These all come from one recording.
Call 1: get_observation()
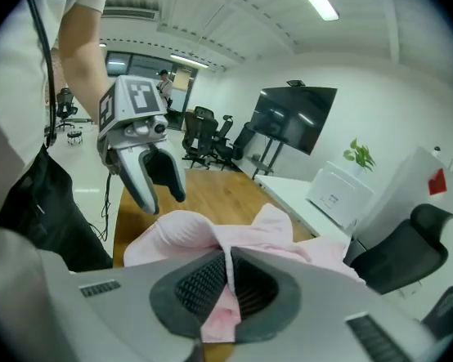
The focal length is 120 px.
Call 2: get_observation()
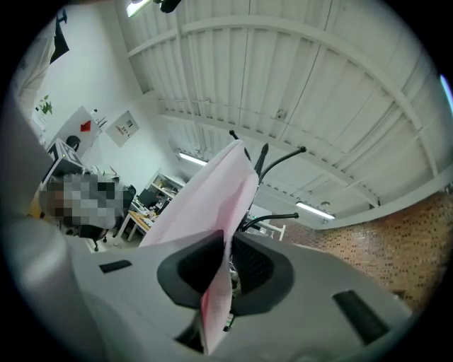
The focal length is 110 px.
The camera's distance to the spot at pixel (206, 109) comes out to 170.9 cm.
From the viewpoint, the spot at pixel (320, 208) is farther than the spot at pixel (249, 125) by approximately 87.2 cm.
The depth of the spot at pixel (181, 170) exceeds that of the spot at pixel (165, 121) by 165.5 cm.
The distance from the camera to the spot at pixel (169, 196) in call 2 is 267.7 cm.
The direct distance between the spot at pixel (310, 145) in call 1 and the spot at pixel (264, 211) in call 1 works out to 102.0 cm.
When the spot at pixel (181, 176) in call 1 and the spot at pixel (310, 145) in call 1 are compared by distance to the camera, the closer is the spot at pixel (181, 176) in call 1.
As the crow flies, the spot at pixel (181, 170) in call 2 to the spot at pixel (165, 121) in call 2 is 203.1 cm.
